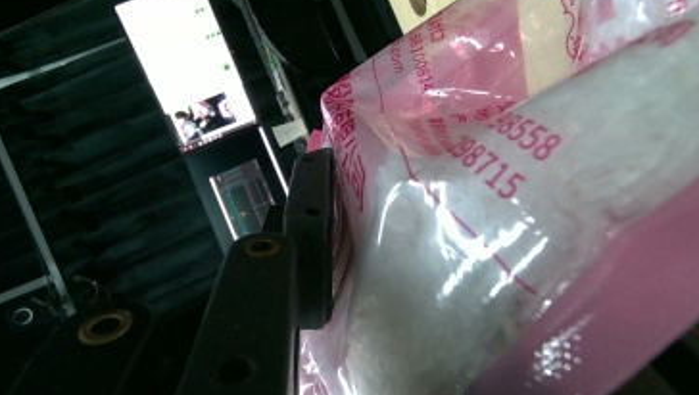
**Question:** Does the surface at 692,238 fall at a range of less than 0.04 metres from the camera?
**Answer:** no

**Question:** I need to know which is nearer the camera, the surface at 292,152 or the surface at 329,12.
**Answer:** the surface at 329,12

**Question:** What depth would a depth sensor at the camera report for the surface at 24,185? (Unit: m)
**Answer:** about 2.59 metres

